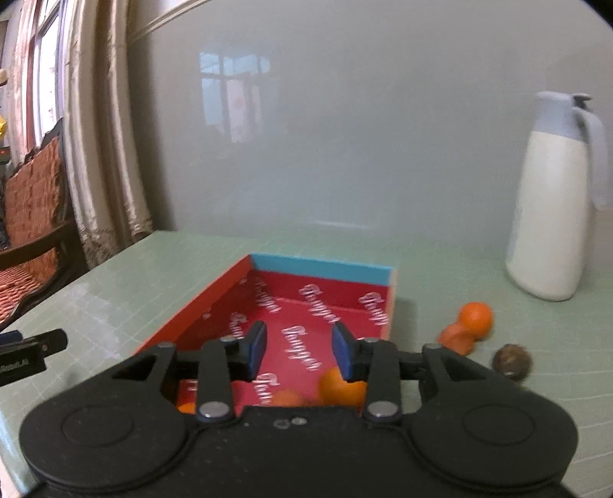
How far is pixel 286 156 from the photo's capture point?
483 millimetres

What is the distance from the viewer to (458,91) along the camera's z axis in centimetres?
32.2

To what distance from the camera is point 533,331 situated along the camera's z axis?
230 millimetres

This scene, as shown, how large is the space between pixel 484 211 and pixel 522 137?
0.464 ft

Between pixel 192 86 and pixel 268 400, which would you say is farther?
pixel 192 86

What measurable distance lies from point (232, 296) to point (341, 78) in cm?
36.8

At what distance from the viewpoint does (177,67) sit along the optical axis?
481 mm

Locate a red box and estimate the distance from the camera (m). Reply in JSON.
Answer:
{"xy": [215, 303], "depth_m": 0.273}

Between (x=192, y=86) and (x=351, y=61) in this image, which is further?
(x=192, y=86)

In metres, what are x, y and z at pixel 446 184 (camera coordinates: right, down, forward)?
(0.230, -0.120, 0.392)

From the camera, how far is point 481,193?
1.219 ft

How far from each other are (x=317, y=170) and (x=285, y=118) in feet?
0.360

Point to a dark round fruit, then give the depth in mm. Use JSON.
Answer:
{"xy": [512, 360], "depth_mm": 181}

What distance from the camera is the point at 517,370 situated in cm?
17.2

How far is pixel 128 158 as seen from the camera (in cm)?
55.6

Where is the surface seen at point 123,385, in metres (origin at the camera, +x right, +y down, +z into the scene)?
(-0.045, 0.032, 0.058)

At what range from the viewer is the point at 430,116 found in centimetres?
35.8

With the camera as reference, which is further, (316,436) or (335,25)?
(335,25)

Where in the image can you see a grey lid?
(557, 115)

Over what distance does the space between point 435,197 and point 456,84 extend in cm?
18.7
